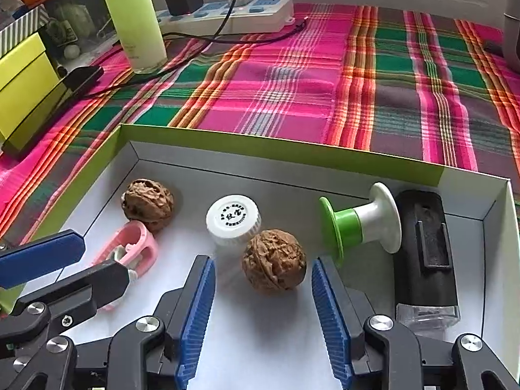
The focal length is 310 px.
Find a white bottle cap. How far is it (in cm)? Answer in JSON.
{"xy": [233, 218], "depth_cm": 15.1}
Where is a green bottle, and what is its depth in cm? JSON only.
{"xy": [130, 4], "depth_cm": 26.7}
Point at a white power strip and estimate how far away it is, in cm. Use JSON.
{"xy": [261, 15], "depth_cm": 32.7}
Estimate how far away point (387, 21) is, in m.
0.330
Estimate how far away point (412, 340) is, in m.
0.069
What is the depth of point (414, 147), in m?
0.186
